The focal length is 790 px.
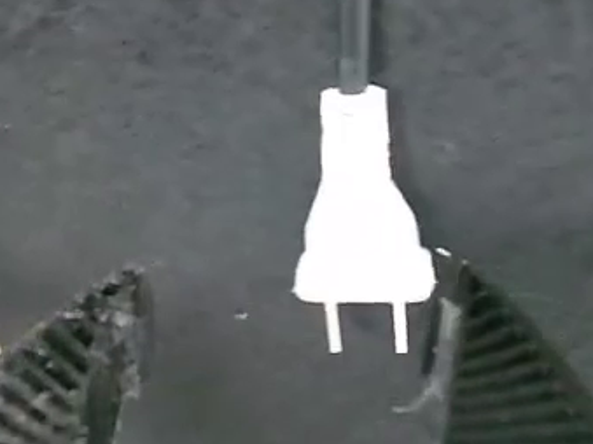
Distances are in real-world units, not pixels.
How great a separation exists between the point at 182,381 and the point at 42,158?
0.062 m

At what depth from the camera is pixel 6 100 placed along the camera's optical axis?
14.5cm

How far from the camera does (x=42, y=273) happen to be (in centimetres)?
16.7

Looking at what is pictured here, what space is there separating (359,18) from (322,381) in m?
0.082

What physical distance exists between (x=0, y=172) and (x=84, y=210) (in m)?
0.019

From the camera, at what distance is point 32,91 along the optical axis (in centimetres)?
14.3

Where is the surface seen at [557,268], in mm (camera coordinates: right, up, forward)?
(47, -8, 154)

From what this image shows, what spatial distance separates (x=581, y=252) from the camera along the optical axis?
152mm

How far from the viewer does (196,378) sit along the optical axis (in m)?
0.179

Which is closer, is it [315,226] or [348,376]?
[315,226]

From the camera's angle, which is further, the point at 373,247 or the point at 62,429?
the point at 373,247

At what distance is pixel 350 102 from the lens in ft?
0.455

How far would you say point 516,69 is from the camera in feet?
0.438

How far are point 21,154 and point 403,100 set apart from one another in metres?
0.073

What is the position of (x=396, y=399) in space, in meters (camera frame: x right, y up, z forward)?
(0.021, -0.038, 0.177)

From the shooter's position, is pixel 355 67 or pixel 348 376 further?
pixel 348 376

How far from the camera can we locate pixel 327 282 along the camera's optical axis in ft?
0.520
